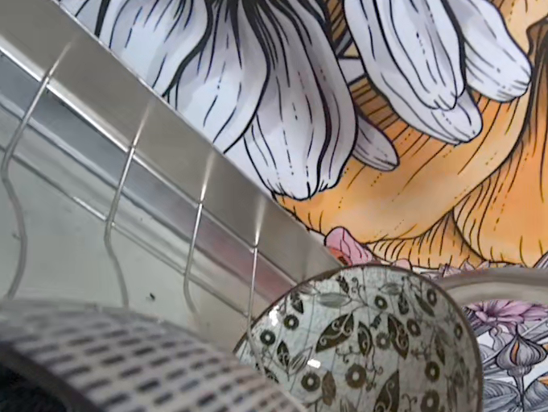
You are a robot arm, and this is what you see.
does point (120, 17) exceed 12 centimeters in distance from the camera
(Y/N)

Y.

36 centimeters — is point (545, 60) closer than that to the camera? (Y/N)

Y.

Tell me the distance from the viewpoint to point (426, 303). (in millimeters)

The camera is 229 millimeters from point (426, 303).

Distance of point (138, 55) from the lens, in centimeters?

28.8 centimeters, roughly.

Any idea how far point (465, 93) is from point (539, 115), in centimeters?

It comes to 4.6 centimeters.

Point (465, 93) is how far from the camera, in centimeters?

Somewhere near 27.9 centimeters.

